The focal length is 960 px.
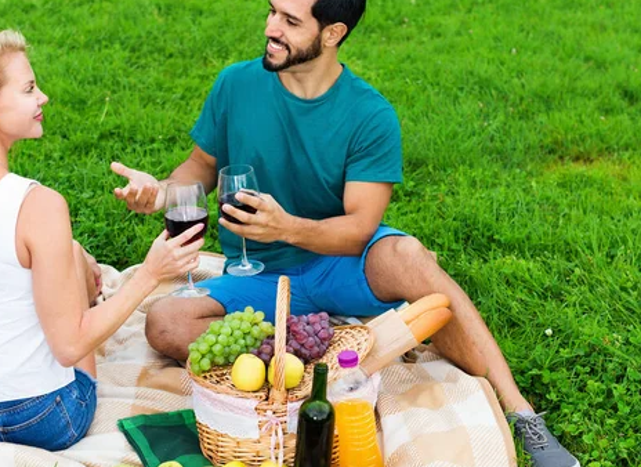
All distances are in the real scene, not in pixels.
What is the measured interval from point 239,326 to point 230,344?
3.3 inches

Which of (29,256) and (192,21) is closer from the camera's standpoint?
(29,256)

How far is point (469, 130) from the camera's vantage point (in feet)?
22.8

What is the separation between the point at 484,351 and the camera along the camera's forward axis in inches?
171

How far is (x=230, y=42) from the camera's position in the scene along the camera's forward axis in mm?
8494

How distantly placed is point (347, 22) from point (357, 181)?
758 mm

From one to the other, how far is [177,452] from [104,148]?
3.36m

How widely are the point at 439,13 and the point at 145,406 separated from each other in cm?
621

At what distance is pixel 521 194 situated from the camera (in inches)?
239

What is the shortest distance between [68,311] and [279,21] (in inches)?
71.0

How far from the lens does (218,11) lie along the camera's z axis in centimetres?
915

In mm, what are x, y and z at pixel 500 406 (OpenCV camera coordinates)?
(776, 746, 4161)

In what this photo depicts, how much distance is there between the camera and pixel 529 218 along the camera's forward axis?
5.81 m

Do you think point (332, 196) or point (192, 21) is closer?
point (332, 196)

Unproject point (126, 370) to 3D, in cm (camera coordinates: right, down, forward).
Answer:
(-92, 65, 455)

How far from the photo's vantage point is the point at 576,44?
27.9 feet

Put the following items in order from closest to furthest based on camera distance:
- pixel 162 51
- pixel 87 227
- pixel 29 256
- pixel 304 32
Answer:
pixel 29 256, pixel 304 32, pixel 87 227, pixel 162 51

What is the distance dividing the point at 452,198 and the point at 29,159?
2.86 meters

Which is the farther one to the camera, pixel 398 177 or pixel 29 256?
pixel 398 177

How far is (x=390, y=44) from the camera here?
28.3ft

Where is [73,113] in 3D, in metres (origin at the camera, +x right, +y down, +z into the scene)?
(-1.83, -0.88, 7.09)

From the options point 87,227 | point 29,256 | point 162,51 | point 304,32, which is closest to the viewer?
point 29,256

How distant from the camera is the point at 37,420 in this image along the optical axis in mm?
3730
